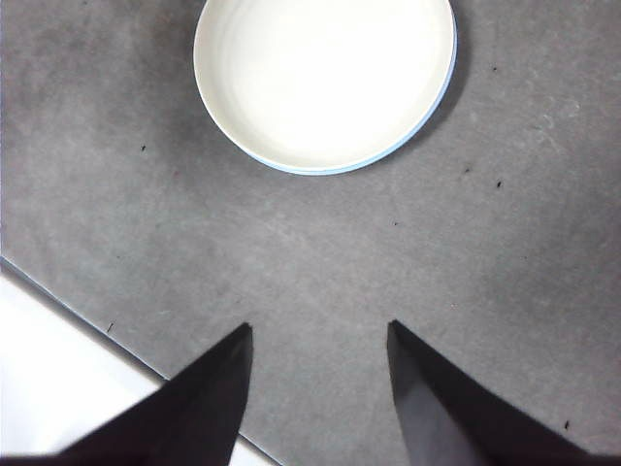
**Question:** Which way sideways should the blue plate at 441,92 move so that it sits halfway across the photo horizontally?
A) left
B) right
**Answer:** A

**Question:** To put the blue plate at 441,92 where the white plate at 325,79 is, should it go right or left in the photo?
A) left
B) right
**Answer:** A

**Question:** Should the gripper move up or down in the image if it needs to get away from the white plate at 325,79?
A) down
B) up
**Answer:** A

